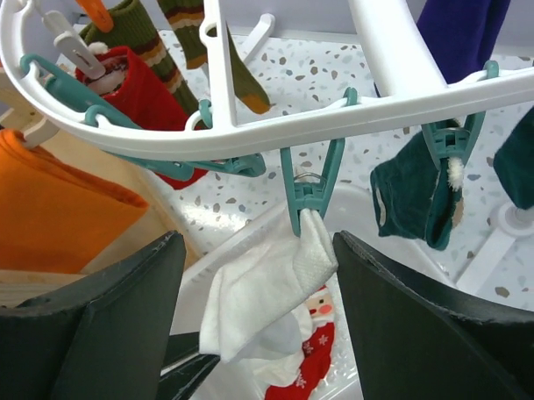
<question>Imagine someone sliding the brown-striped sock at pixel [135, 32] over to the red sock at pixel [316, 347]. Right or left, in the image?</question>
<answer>right</answer>
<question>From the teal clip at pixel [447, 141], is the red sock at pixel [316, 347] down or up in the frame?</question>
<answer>down</answer>
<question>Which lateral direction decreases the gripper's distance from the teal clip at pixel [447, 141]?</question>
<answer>right</answer>
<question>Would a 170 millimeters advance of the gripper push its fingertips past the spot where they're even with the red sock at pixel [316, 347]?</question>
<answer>yes</answer>
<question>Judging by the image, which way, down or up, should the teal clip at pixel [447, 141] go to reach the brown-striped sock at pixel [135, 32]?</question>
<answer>up</answer>
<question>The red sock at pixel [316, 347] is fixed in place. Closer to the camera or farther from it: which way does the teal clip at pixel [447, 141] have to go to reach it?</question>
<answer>farther</answer>
